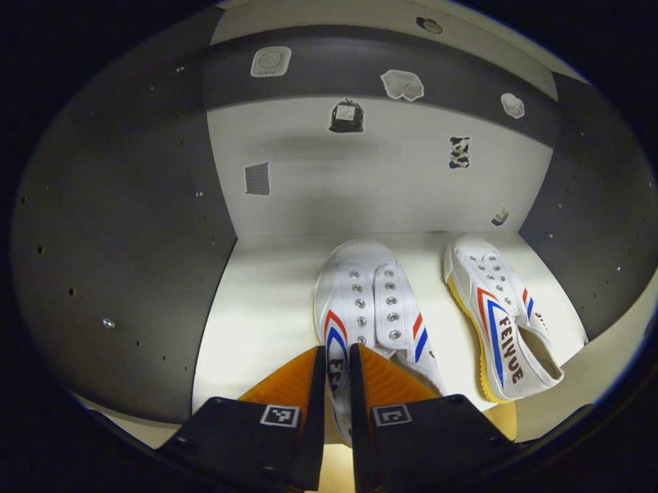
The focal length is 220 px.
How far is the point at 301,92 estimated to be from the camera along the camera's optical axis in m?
0.186

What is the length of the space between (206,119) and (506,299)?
411 millimetres

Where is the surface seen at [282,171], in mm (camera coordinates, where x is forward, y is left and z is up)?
(260, 59, 108)

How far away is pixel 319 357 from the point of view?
0.413 ft

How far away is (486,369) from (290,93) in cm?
38.4

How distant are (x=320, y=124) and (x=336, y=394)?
293mm

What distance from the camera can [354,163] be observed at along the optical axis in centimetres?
25.8

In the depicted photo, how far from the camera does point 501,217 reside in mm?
328

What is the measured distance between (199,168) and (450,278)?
33.0 cm

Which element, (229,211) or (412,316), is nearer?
(412,316)

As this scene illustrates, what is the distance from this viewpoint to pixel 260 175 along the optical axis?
26.0cm

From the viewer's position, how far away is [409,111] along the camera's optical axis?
20.4 centimetres

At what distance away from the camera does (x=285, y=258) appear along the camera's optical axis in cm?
28.8

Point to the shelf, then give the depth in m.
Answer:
[261, 308], 0.220 m

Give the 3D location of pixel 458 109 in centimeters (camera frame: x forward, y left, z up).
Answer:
(19.3, -16.5, 20.5)

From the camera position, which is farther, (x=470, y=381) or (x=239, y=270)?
(x=239, y=270)

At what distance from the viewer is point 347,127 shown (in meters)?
0.222

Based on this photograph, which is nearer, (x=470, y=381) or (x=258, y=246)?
(x=470, y=381)
